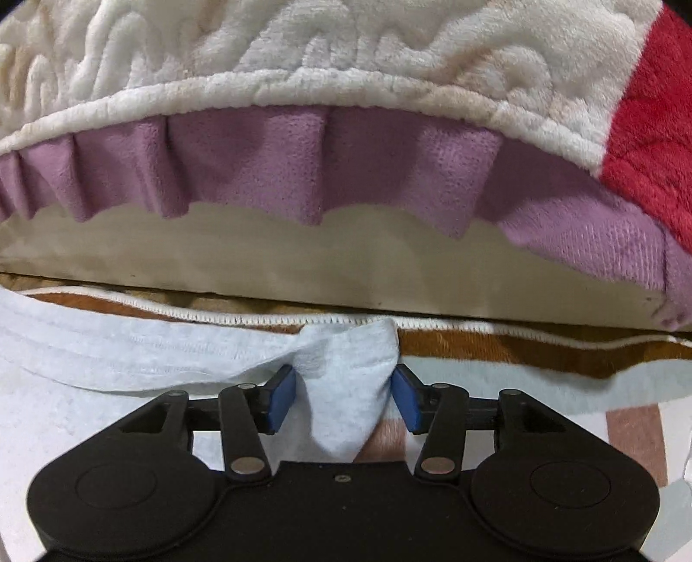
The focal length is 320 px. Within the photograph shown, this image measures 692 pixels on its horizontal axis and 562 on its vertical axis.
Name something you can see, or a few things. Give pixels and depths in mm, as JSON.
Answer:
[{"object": "pale shirt", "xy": [350, 389], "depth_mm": 142}, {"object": "mat", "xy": [540, 380], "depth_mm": 163}]

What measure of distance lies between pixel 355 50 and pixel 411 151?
3.6cm

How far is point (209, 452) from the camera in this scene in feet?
0.43

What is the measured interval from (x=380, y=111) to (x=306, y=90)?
22 millimetres

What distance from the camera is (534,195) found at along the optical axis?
0.09m

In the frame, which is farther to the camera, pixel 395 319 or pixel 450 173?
pixel 395 319

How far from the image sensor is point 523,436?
6.2 cm

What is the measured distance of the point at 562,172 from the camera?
0.08 m

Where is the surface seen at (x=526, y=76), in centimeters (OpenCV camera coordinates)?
(5.1, -6.3, 6.5)

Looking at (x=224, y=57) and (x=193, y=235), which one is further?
(x=193, y=235)

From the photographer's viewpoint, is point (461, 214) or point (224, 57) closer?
point (224, 57)

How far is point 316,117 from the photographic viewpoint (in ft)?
0.27

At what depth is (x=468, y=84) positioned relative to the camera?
71 millimetres

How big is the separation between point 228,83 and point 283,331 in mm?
132

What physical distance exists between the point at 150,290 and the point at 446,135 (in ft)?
0.67

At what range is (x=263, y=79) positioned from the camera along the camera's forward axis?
0.248ft

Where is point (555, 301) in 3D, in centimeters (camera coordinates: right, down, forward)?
(11.1, 0.1, 14.5)

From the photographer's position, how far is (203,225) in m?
0.13
